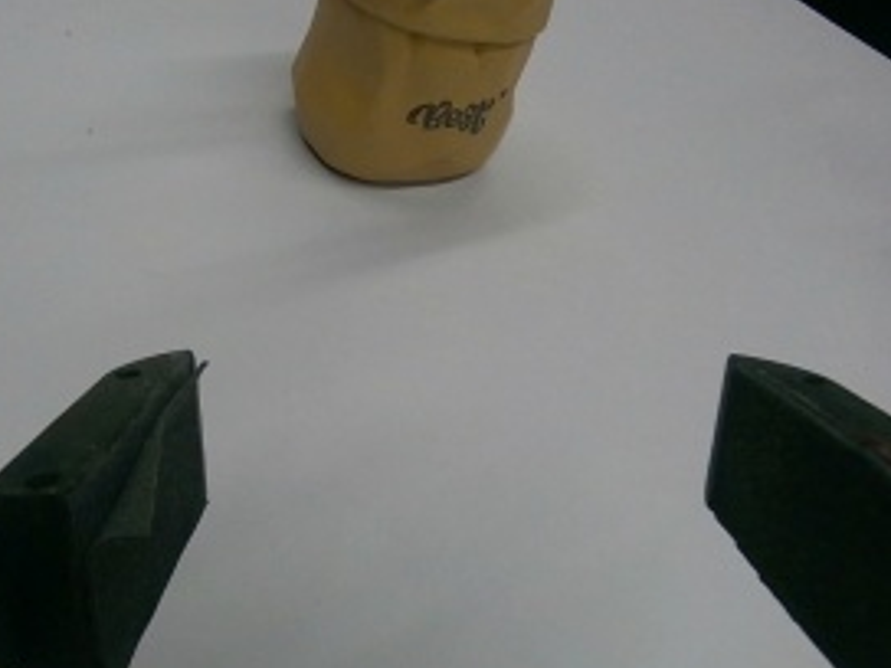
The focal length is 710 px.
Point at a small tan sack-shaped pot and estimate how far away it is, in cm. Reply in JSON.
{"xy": [414, 57], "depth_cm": 23.0}
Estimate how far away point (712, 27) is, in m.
0.46
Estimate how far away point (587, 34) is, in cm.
40.9
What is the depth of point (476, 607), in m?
0.17
